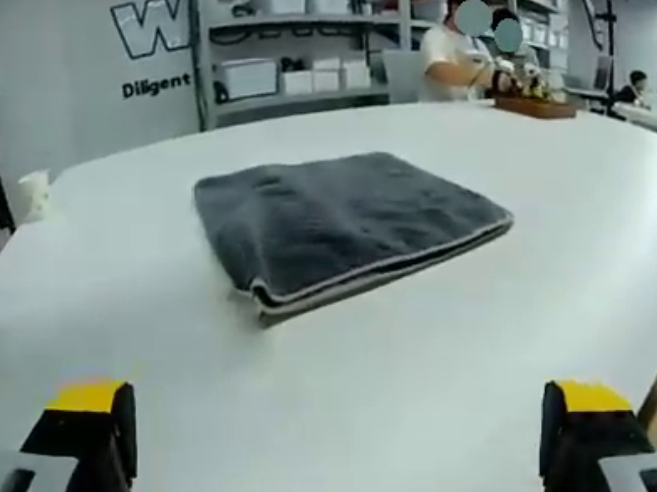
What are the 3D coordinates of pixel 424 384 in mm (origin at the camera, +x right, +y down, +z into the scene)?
(65, 94, 221)

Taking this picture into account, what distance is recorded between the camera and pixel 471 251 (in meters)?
0.36

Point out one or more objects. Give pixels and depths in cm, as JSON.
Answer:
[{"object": "white table", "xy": [344, 400], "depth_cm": 21.5}, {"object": "folded towel", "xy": [352, 225], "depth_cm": 38.2}]

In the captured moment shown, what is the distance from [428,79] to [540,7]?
3111mm

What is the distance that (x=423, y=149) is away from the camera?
72.4cm

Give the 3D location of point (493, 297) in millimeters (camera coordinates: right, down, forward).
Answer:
(149, 47, 294)

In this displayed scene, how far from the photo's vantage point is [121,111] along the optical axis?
217.9 centimetres

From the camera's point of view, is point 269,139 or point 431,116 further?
point 431,116

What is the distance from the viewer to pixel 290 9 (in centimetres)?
188.8

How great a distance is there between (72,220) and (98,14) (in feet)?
7.74

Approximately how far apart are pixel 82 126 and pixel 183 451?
2.72 metres

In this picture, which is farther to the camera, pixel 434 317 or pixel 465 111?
pixel 465 111

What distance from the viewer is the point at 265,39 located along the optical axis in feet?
8.13

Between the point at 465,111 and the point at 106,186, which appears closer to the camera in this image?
the point at 106,186

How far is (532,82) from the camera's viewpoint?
132.3cm

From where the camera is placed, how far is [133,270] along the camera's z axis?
1.195ft

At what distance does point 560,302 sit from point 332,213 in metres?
0.26

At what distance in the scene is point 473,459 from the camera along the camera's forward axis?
0.545ft
